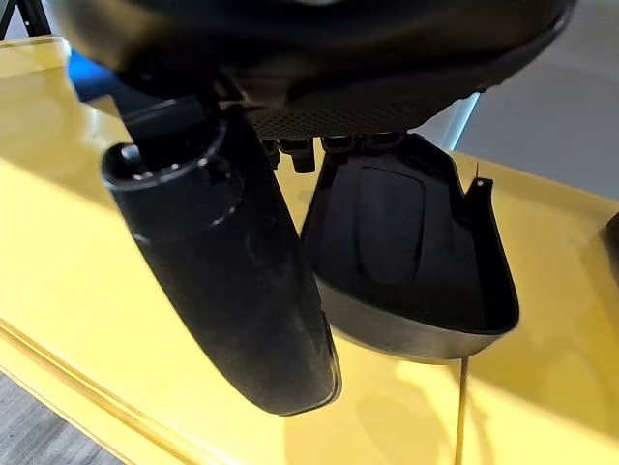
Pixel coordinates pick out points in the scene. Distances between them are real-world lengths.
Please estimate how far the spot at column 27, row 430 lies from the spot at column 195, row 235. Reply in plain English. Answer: A straight line from the spot at column 27, row 430 to the spot at column 195, row 235 would be 37.3 inches long.
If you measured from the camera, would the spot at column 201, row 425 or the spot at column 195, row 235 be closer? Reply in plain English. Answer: Depth-wise, of the spot at column 201, row 425 and the spot at column 195, row 235, the nearer is the spot at column 195, row 235.
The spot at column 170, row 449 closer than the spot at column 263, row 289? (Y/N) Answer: N.
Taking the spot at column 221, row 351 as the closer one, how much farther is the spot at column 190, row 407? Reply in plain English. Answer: The spot at column 190, row 407 is farther from the camera than the spot at column 221, row 351 by 3.0 inches.
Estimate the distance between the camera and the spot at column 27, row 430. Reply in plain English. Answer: The spot at column 27, row 430 lies at roughly 25.3 inches from the camera.
